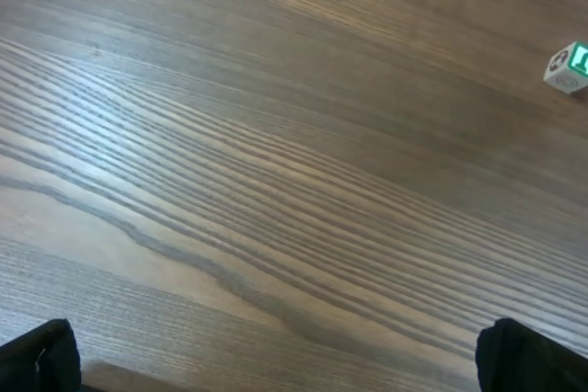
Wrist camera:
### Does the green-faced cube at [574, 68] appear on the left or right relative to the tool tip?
Right.

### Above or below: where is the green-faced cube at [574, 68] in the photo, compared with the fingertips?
Above.

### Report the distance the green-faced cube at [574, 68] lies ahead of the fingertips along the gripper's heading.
Approximately 31.4 cm.

